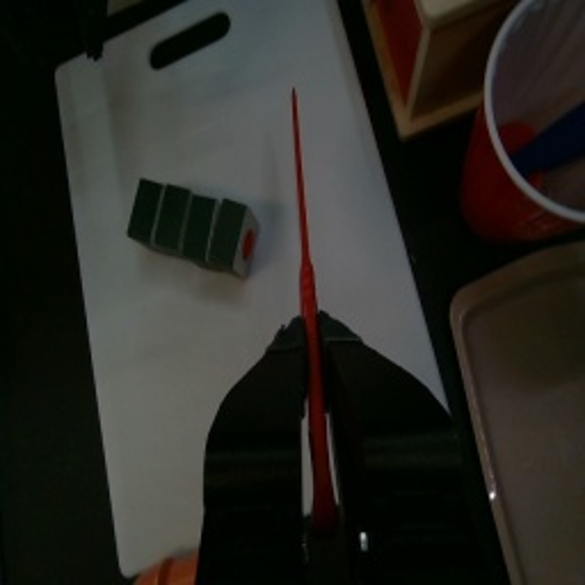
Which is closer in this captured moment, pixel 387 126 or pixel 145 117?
pixel 387 126

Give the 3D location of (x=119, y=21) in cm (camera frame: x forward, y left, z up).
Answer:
(35.2, 17.3, 20.3)

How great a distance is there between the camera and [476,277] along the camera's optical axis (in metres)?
0.272

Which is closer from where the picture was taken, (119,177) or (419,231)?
(419,231)

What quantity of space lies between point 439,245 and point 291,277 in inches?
4.67

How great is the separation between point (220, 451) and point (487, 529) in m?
0.253

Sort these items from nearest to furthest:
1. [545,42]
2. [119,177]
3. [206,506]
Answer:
1. [206,506]
2. [545,42]
3. [119,177]

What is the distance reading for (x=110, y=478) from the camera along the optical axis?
294 mm

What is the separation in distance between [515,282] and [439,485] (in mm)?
231

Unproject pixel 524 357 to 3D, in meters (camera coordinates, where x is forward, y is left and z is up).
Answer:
(0.259, -0.168, -0.035)

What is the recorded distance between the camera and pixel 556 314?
259 millimetres

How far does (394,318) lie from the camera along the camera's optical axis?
0.276 meters

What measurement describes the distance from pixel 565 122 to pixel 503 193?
6.0cm

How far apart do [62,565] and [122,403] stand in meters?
0.108

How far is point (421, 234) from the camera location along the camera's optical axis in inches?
11.12

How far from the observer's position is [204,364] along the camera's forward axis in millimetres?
294

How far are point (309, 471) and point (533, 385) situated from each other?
0.170 meters

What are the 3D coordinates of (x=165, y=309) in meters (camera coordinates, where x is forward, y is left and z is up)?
(0.306, 0.110, -0.010)

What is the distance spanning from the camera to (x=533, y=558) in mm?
242

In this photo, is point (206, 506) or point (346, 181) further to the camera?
point (346, 181)

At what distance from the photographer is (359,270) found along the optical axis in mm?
285

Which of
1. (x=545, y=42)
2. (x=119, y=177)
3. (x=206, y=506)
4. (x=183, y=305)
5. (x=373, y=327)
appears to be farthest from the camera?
(x=119, y=177)

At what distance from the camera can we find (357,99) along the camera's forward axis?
0.304 metres
